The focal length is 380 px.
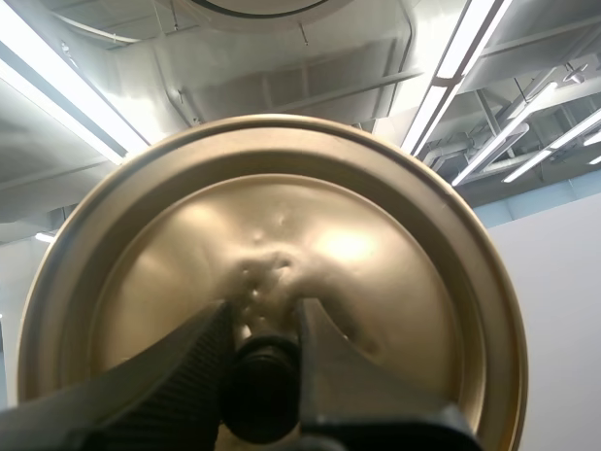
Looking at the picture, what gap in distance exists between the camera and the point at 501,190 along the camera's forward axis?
19.594 ft

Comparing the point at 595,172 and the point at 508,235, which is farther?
the point at 595,172

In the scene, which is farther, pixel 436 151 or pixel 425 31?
pixel 436 151

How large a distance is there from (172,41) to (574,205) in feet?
7.05

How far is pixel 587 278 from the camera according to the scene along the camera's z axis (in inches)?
23.87

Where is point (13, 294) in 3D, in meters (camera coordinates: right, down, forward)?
(-3.333, 0.806, 4.413)

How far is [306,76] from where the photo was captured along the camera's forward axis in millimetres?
2185

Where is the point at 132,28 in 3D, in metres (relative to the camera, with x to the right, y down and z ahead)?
(-0.954, -1.118, 2.142)

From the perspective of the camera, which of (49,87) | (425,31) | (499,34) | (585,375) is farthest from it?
(499,34)

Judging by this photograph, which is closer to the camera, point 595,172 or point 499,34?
point 499,34

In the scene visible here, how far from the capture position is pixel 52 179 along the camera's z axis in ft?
7.99

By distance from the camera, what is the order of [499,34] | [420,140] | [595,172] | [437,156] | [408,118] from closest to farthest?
[499,34]
[420,140]
[408,118]
[437,156]
[595,172]

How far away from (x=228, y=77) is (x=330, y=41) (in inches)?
22.77

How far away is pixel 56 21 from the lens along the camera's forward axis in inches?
73.93

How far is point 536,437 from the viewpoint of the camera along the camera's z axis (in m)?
0.56

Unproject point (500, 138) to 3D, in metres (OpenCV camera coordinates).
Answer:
(2.350, -1.022, 4.355)

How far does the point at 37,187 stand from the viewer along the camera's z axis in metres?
2.48

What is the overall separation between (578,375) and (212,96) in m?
2.08

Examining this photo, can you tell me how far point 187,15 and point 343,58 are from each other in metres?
1.01

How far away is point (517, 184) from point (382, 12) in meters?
5.03

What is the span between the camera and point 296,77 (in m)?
2.17

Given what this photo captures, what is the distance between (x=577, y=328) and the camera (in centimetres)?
59.1

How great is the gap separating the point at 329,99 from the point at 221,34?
0.77m
